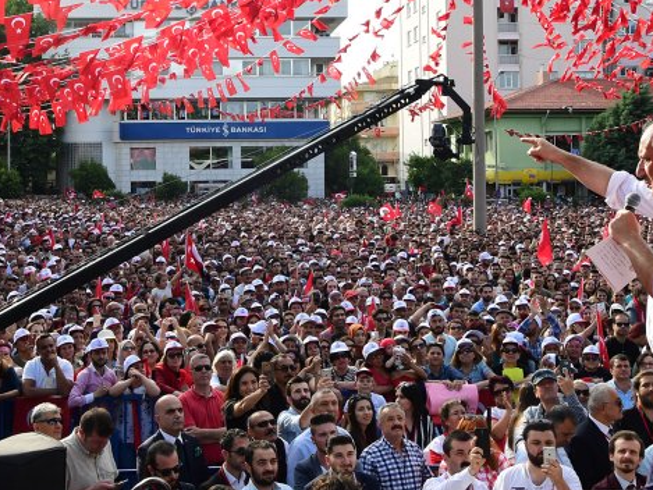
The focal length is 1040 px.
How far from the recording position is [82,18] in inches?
2580

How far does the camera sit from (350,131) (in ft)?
12.5

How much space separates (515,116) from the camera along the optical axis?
60280 millimetres

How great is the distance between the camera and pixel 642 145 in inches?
140

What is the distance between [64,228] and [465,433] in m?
23.6

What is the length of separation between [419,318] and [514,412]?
5289 millimetres

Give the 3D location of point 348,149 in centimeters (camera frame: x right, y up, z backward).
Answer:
(139, 601, -6505)

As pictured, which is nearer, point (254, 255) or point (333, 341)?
point (333, 341)

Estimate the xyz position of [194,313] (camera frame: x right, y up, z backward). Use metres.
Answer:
(-1.81, -0.94, -14.24)

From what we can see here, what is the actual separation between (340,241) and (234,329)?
14.1 metres

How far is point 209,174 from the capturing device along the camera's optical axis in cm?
6769

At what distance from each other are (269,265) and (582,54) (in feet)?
32.3

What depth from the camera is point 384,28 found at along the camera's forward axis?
510 inches

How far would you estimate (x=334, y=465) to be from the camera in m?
6.83

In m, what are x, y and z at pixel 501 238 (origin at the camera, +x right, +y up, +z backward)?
(4.33, 0.17, -25.96)

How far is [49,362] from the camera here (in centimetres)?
980

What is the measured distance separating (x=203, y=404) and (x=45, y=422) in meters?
2.09

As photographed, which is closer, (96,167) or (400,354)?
(400,354)

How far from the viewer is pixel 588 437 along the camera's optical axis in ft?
24.3

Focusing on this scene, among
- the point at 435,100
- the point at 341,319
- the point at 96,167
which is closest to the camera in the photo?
the point at 435,100

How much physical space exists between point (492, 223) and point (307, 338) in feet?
64.6

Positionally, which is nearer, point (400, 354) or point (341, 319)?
point (400, 354)

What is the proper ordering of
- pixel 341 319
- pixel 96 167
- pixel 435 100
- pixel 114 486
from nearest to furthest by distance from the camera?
pixel 435 100 → pixel 114 486 → pixel 341 319 → pixel 96 167
